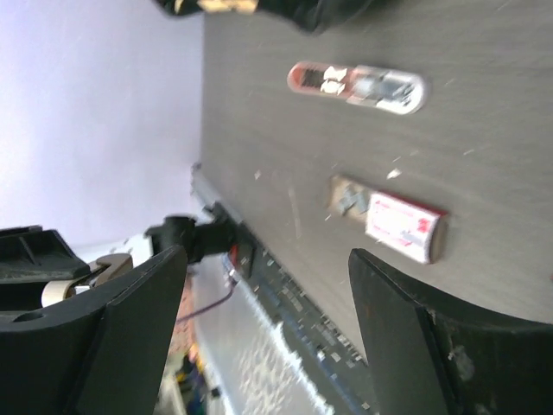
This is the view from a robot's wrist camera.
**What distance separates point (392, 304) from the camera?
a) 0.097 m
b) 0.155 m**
a)

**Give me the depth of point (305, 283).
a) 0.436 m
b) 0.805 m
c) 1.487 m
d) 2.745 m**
a)

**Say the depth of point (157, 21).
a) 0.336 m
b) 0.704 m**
b)

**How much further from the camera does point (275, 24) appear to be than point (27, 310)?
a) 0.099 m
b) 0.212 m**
b)

